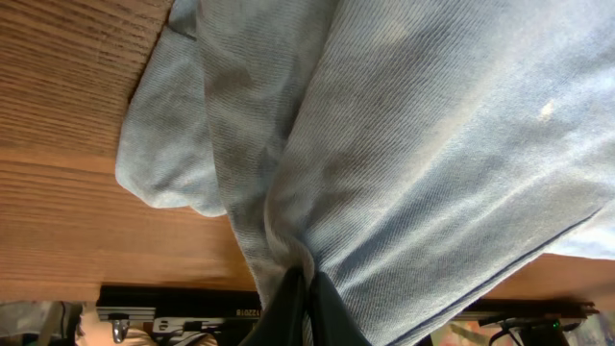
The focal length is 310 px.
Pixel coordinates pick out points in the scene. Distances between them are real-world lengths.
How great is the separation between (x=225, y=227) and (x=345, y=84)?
0.152 metres

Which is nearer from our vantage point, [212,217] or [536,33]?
[536,33]

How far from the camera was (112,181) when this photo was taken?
0.551 ft

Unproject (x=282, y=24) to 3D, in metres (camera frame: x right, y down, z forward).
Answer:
(-0.008, -0.049, 0.103)

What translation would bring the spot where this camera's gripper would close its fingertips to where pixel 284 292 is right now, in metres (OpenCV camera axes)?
(-0.005, -0.005, -0.020)

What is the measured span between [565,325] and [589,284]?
0.572 ft

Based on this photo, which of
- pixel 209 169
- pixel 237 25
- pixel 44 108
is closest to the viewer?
pixel 237 25

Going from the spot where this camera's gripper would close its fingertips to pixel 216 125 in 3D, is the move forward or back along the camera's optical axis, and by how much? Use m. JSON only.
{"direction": "forward", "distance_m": 0.036}

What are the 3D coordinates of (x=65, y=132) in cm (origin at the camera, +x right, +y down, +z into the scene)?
(-10.8, -1.9, 13.7)

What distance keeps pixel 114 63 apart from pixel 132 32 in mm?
16

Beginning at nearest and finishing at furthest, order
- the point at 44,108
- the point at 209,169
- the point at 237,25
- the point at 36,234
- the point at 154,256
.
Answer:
the point at 237,25
the point at 44,108
the point at 209,169
the point at 36,234
the point at 154,256

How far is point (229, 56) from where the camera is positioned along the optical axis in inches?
4.38

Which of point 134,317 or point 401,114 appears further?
point 134,317

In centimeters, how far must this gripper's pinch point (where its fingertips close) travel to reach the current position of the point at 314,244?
1.3

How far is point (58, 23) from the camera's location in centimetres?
10.0

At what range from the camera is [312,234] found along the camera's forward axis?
0.340ft

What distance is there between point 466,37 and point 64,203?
0.220m

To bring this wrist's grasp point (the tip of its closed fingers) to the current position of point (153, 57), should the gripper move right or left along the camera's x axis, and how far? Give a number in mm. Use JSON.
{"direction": "left", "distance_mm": 55}

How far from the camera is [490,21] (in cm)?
10.6

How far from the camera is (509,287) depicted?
1.425 feet

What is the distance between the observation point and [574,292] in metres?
0.490

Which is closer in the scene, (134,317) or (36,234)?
(36,234)

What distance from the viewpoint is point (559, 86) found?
138mm

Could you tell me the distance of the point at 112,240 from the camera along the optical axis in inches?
8.81

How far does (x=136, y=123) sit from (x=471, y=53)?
135mm

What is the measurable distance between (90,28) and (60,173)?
0.094 metres

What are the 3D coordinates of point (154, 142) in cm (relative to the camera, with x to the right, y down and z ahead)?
(-7.1, -1.4, 14.2)
